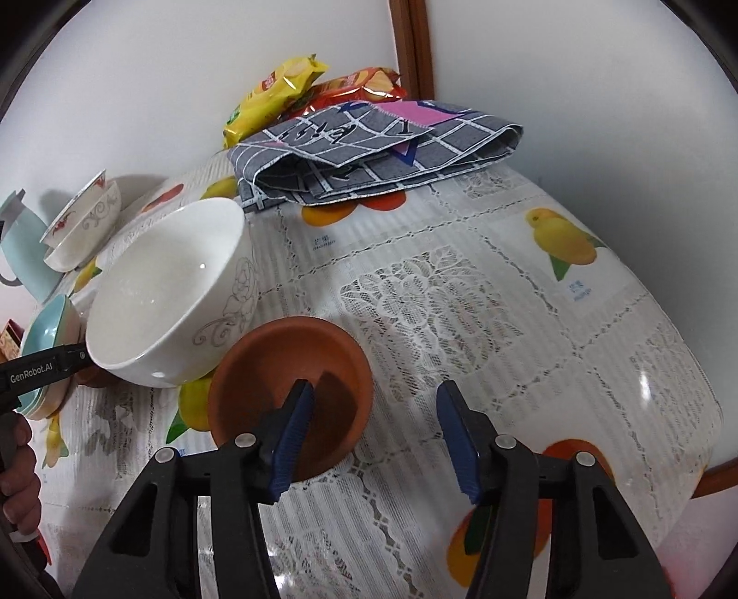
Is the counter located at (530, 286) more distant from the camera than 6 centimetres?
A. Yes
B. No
A. Yes
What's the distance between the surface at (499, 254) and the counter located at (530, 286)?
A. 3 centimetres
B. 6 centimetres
A. 3 centimetres
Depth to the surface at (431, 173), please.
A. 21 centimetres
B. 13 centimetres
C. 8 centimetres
A. 21 centimetres
